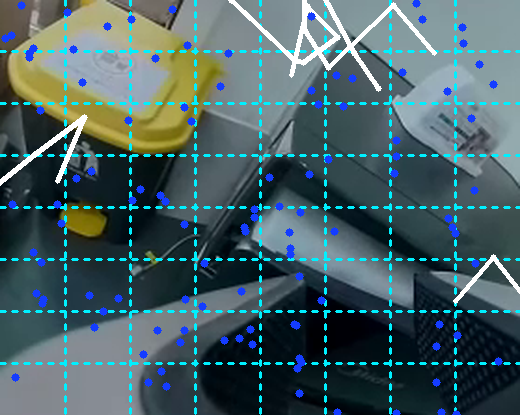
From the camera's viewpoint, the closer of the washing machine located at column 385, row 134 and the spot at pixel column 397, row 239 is the spot at pixel column 397, row 239.
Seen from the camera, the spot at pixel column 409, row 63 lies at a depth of 0.731 m.
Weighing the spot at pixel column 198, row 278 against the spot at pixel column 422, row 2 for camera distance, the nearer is the spot at pixel column 198, row 278.
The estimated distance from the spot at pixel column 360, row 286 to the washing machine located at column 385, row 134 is 0.142 m.
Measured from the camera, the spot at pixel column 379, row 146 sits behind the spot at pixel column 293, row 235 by 0.037 m.
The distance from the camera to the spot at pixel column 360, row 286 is 0.173 m.
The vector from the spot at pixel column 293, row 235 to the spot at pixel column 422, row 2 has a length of 0.824 m.
